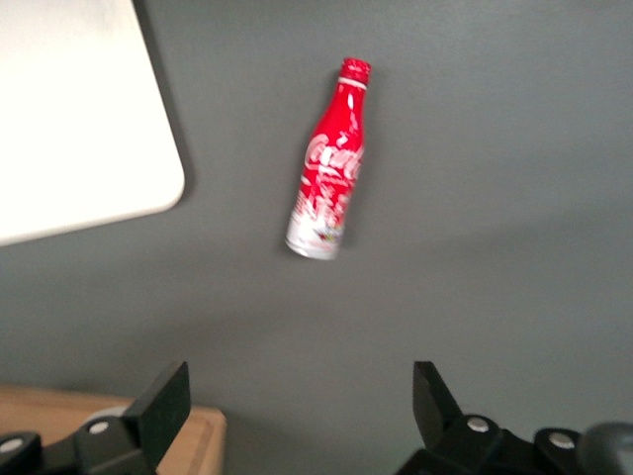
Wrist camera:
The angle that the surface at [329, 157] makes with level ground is 10°.
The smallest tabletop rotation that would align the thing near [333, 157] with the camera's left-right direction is 76°.
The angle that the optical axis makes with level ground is 74°.
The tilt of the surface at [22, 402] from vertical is 7°.
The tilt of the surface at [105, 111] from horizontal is 1°.
